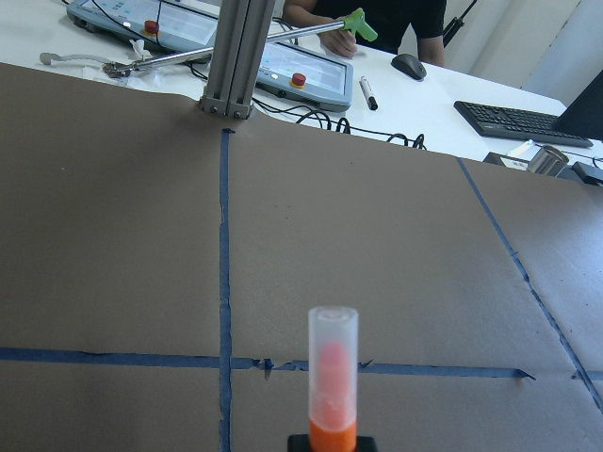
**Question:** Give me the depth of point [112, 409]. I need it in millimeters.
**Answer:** It's roughly 313 mm from the lens.

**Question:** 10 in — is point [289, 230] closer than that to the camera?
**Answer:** no

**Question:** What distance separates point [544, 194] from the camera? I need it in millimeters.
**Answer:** Maybe 758 mm.

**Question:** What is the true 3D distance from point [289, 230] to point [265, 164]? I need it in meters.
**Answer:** They're about 0.118 m apart.

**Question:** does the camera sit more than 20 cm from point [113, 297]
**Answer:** yes

